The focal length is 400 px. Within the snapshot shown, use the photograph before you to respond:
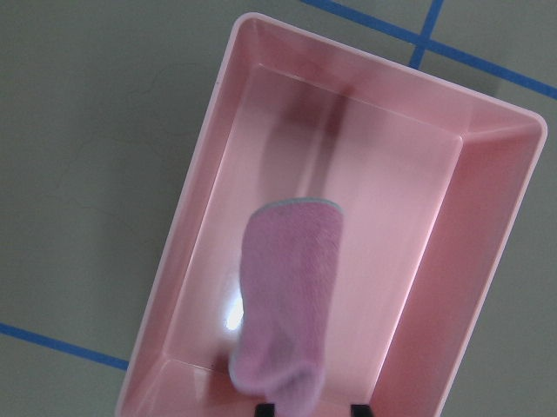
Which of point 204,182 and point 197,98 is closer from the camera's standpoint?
point 204,182

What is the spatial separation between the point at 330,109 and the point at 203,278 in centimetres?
20.8

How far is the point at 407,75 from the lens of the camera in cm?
29.7

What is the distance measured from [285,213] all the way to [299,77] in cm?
21.1

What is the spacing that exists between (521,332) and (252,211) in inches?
12.35

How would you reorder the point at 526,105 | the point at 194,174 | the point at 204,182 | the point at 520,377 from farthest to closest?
1. the point at 520,377
2. the point at 526,105
3. the point at 204,182
4. the point at 194,174

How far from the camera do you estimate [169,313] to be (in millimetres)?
380

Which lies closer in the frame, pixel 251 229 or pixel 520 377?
pixel 251 229

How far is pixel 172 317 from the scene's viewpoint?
40.1 centimetres

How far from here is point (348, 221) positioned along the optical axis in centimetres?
40.2

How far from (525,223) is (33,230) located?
0.493 metres

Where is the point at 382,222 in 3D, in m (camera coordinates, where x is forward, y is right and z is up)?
(0.404, 0.103, -0.016)

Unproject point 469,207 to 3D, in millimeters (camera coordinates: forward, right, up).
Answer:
(362, 171, 0)

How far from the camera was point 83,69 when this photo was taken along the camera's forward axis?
0.377 meters

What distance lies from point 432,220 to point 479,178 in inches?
2.60

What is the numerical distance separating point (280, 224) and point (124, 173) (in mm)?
234

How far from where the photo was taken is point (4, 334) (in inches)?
15.70

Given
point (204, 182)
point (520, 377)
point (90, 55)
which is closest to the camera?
point (204, 182)

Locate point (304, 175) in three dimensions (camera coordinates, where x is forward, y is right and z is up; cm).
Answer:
(39.4, 2.4, 3.2)

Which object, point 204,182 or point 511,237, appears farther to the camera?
point 511,237

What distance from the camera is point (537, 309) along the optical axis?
1.396ft

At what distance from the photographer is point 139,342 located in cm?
30.1

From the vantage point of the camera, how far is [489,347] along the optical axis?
0.427m
